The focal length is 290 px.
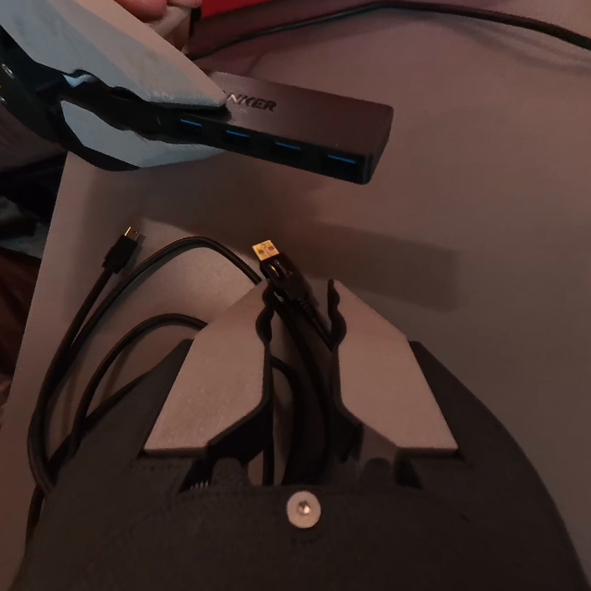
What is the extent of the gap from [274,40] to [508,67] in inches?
6.42

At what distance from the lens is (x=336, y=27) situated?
221 millimetres

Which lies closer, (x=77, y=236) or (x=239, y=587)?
(x=239, y=587)

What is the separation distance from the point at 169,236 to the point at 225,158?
0.218 ft

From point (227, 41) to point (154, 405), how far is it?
0.899 ft

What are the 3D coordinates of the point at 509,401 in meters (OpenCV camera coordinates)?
(0.095, 0.047, 0.123)

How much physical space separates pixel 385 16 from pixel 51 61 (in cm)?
21.0

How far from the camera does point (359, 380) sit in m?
0.078

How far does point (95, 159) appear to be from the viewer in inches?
6.84

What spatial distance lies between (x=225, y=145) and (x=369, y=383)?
100mm

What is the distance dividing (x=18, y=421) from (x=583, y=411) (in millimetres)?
296

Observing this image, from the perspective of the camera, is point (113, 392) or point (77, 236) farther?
point (77, 236)

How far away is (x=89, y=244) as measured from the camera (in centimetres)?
20.9

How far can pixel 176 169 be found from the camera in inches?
8.35

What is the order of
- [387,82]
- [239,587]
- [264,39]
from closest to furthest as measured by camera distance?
[239,587] < [387,82] < [264,39]

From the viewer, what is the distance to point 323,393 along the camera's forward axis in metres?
0.136

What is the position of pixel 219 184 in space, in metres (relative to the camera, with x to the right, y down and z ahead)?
(-0.050, -0.073, 0.200)

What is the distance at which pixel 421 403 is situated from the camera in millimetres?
71

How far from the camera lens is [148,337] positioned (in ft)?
0.573

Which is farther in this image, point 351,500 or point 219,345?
point 219,345

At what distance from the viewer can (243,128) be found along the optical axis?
105mm

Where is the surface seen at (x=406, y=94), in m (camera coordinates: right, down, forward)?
(0.071, -0.125, 0.188)

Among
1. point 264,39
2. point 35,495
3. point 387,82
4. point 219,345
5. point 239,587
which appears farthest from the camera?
point 264,39
